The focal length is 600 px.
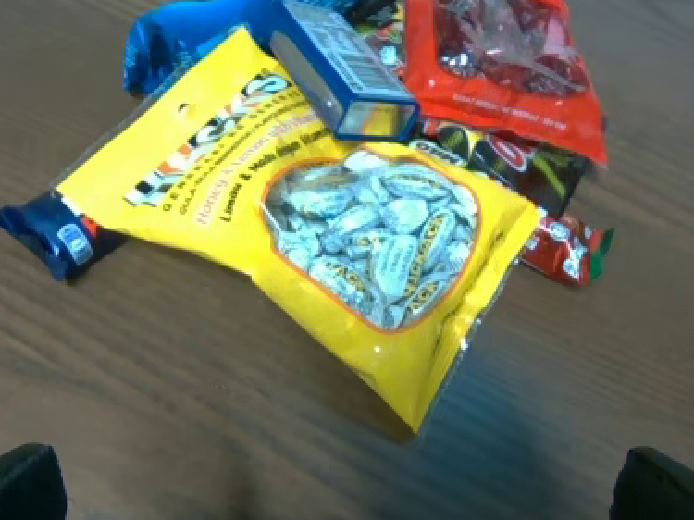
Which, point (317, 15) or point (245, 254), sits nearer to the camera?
point (245, 254)

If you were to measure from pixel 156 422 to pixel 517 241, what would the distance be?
15.5cm

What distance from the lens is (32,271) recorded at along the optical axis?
0.22 m

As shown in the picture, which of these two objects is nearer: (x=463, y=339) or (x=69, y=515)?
(x=69, y=515)

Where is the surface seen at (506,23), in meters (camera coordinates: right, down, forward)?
(0.078, -0.116, 0.296)

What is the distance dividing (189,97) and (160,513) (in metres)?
0.16

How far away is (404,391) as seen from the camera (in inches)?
8.23

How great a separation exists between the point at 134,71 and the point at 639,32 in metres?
0.34

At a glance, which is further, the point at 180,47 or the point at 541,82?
the point at 541,82

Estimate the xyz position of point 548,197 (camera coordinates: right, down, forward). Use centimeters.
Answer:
(9.2, -2.9, 27.7)

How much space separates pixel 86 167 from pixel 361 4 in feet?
0.58

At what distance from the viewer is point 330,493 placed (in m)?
0.20

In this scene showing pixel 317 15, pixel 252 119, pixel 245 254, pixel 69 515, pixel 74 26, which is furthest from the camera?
pixel 74 26

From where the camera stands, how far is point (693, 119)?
0.37 m

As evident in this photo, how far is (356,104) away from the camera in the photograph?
0.778 feet

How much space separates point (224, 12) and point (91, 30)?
0.292ft

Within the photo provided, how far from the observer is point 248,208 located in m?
0.21

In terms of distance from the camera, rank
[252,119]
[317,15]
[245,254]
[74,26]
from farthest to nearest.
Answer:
[74,26], [317,15], [252,119], [245,254]

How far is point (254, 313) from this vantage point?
23.2 centimetres

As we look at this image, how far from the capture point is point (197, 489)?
19.1cm

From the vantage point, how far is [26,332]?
0.687ft

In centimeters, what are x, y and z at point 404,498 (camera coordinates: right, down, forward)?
(1.9, 8.0, 20.2)

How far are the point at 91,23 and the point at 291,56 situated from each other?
128 millimetres
